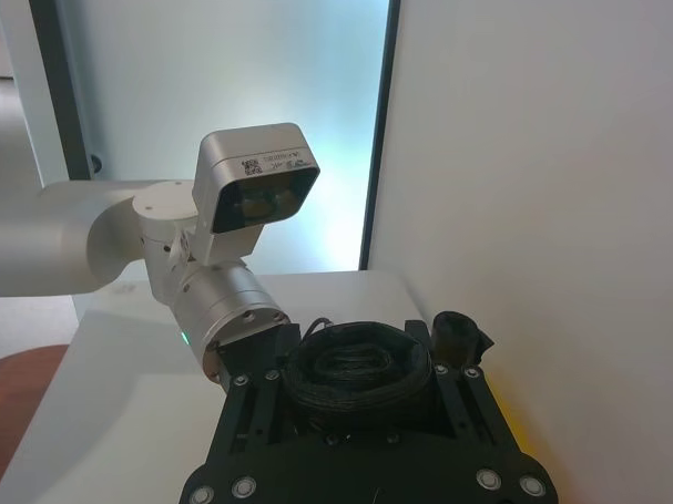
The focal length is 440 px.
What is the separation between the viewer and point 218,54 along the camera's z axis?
0.792m

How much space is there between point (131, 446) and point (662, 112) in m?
0.542

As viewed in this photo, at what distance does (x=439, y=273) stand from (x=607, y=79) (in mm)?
341

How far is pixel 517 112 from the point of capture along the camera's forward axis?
43.3 cm

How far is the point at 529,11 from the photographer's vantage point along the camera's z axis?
1.352 ft

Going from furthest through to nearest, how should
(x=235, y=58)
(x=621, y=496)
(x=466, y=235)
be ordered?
(x=235, y=58) > (x=466, y=235) > (x=621, y=496)

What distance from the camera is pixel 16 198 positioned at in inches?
12.44

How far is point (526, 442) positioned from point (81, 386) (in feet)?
1.637

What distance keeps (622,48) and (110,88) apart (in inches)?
31.32

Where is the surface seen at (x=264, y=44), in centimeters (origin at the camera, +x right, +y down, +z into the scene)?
(-13.1, -37.8, 79.4)

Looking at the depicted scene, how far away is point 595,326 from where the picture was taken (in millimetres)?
337

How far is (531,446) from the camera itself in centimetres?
41.8

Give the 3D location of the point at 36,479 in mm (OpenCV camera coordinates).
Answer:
(-287, 217, 410)

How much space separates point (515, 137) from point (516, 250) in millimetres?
114

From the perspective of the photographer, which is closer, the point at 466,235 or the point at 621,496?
the point at 621,496

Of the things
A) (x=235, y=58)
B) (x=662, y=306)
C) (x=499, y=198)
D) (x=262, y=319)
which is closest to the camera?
(x=262, y=319)

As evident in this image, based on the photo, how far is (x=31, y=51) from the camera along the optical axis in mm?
659

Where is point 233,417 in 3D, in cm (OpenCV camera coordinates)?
(-3.3, 5.3, 13.7)

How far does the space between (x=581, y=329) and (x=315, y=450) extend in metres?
0.312

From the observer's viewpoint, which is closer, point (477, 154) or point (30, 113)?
point (477, 154)

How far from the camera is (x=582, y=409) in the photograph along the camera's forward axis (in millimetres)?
352

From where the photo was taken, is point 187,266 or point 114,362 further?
point 114,362

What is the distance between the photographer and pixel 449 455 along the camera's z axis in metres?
0.113
